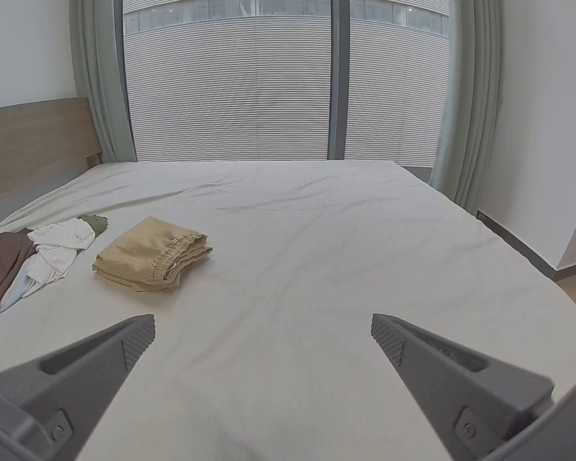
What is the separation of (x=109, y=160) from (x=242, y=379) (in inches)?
65.09

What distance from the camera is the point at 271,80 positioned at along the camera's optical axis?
49.67 inches

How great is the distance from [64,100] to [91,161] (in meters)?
0.463

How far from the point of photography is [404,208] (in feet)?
2.632

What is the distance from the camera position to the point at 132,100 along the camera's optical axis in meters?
1.211

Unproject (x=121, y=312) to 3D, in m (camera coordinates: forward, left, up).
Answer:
(0.378, 0.317, -0.169)

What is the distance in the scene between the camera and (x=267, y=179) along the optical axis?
3.388 feet

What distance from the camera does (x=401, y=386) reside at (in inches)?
11.63

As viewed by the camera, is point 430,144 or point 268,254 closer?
point 268,254

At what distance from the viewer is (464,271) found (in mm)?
507

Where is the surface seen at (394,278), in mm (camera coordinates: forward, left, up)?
(498, -235, -107)

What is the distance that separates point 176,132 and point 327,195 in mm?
1121

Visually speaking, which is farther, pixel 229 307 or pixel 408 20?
pixel 408 20

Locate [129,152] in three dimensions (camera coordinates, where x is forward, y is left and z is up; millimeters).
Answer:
(1280, 1046, 501)

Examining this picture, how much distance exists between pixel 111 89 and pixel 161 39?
0.460m

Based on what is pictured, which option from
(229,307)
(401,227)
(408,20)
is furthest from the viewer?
(408,20)

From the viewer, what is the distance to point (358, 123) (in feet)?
4.388

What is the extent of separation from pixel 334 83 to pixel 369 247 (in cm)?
111.7

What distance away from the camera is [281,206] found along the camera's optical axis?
31.17 inches

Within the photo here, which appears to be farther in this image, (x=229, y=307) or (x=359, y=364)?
(x=229, y=307)

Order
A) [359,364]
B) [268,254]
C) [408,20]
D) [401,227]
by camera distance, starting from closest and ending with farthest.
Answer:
[359,364], [268,254], [401,227], [408,20]

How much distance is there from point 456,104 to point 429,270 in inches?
49.44

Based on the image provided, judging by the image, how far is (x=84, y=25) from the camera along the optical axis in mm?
756
